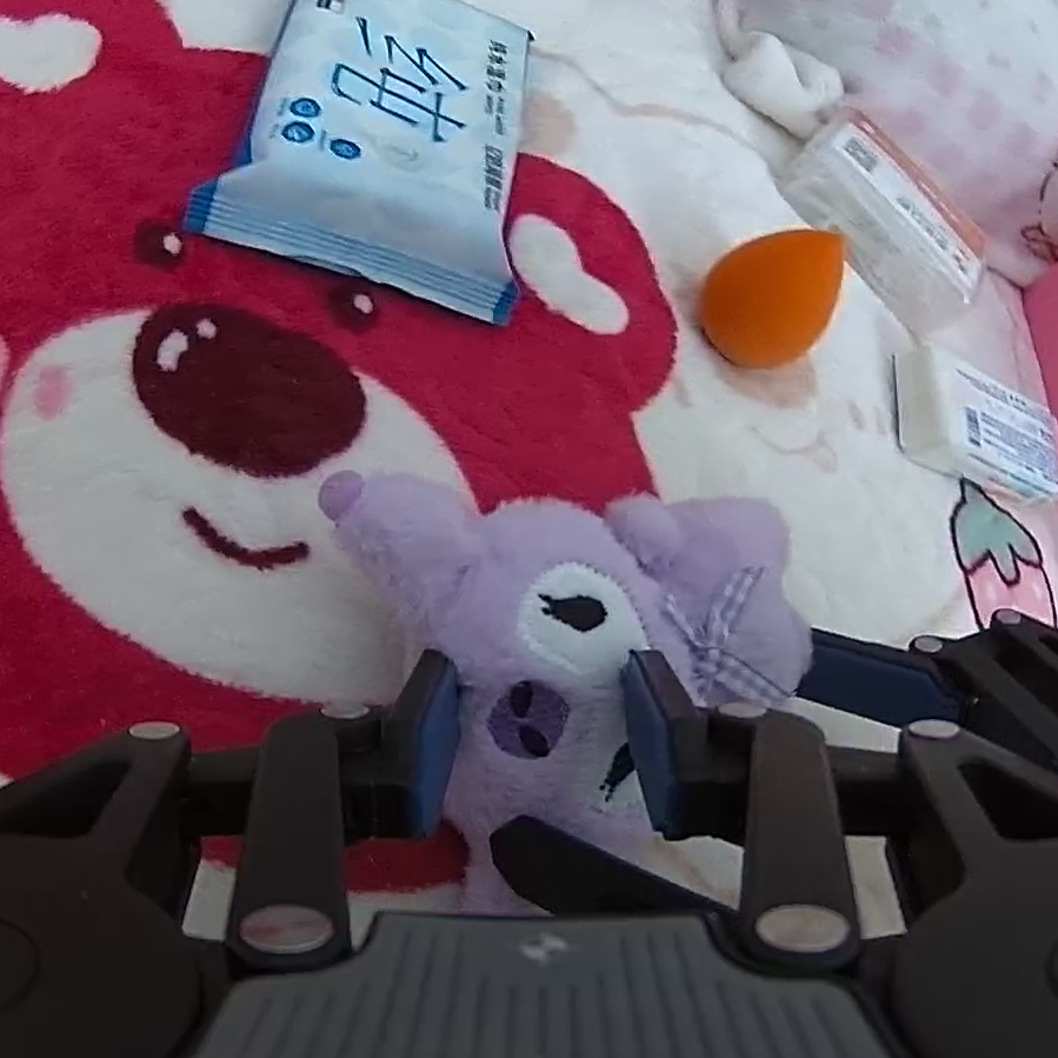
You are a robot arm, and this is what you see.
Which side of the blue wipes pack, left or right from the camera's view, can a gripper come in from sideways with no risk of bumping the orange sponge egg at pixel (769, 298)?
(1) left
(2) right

1

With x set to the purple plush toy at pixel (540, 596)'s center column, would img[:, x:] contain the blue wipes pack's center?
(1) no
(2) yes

1

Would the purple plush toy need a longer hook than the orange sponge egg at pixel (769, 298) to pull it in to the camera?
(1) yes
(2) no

2

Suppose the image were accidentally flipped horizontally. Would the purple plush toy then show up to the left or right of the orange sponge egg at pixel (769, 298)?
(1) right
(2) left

1

